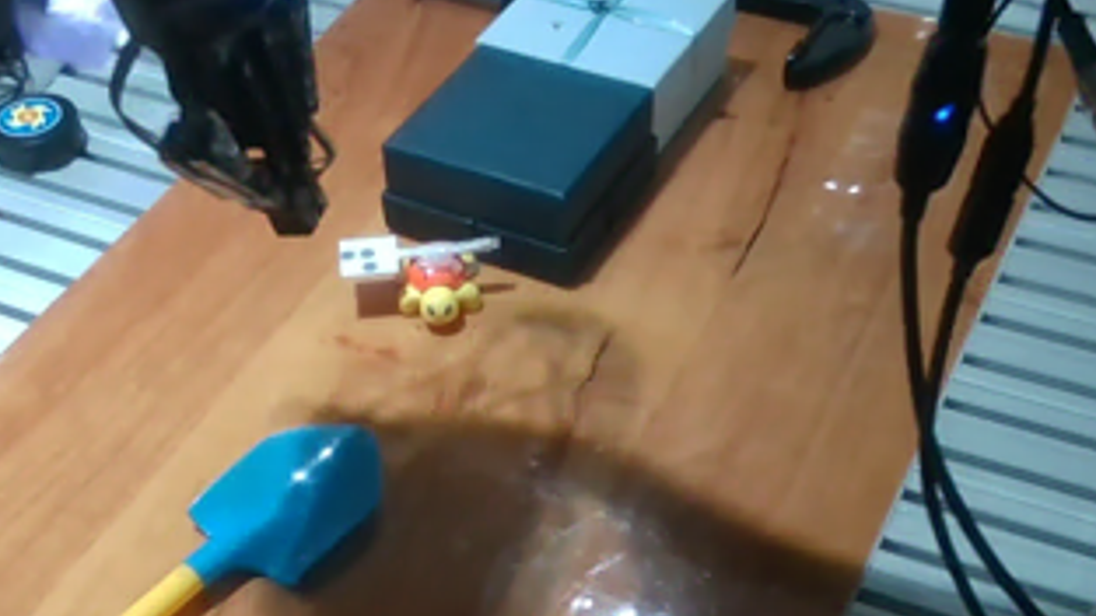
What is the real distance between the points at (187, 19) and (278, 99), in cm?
8.3
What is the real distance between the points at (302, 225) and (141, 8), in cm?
14.7
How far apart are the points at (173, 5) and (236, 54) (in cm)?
5.2
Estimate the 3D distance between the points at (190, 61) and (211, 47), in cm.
1.4
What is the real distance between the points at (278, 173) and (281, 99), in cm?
3.6
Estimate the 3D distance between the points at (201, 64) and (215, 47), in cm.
1.3
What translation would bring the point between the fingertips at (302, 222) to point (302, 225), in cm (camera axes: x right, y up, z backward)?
0.2, -0.5, 1.5
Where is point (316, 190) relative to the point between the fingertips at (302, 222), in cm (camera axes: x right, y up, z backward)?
0.8, 1.5, 0.9
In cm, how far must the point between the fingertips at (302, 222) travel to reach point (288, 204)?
2.5
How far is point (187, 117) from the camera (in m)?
0.750
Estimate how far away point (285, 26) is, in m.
0.811
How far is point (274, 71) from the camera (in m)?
0.785
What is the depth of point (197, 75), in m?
0.743
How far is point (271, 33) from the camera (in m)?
0.775
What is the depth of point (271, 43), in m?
0.776
